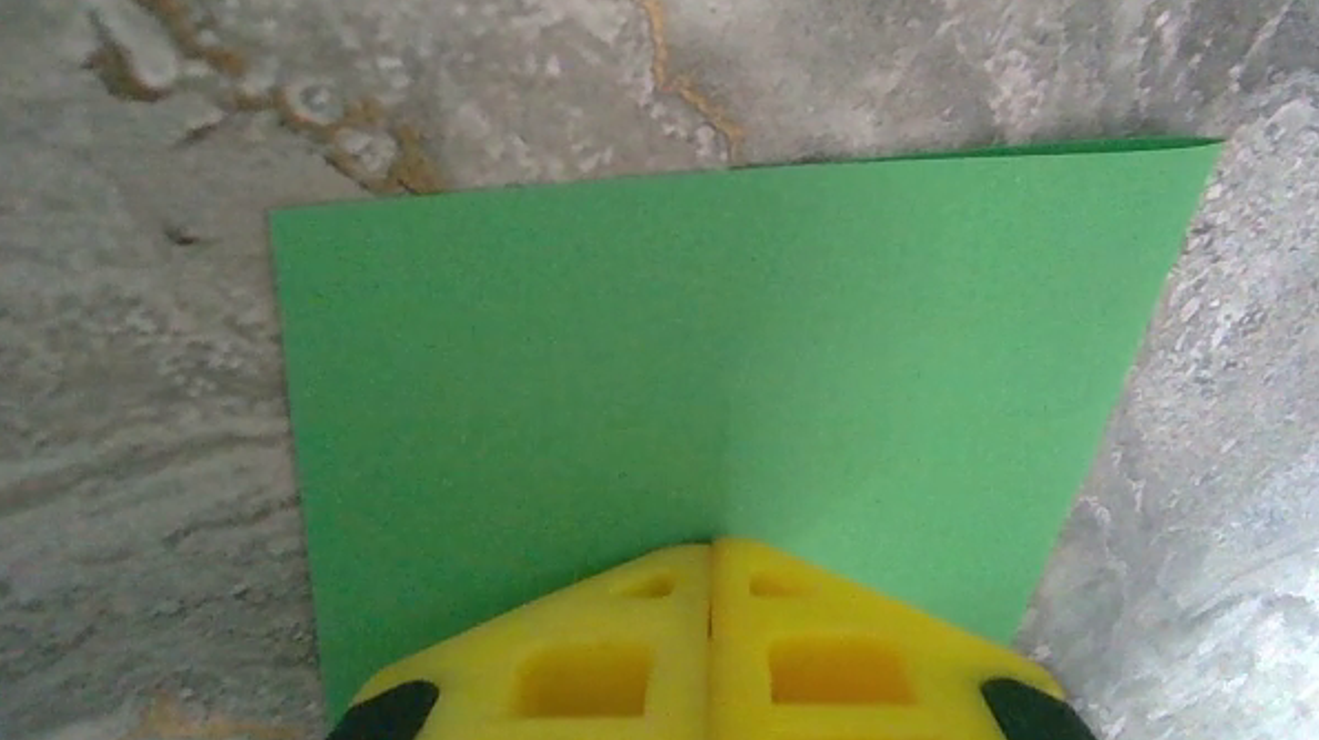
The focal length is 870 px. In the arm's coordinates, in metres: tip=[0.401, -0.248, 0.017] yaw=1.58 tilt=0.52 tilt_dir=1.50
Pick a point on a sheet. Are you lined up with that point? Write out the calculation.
Sheet: pixel (639, 355)
Where the gripper would land: (699, 585)
Gap right in the image: about -0.007 m
Gap up in the image: about 0.033 m
Image right, in the arm's axes = (cos(yaw), sin(yaw)) = (cos(1.58), sin(1.58)) = (-0.009, 1.000)
Image up, in the arm's axes = (-sin(yaw), cos(yaw)) = (-1.000, -0.009)
Move = gap right * image right + gap up * image up = -0.007 * (-0.009, 1.000) + 0.033 * (-1.000, -0.009) = (-0.033, -0.007) m
Goal = tip + move = (0.401, -0.248) + (-0.033, -0.007) = (0.368, -0.255) m
Length of the move = sqrt((-0.033)^2 + (-0.007)^2) = 0.034 m
Lined up (within 0.02 m)? 0.034 >= 0.02, so no
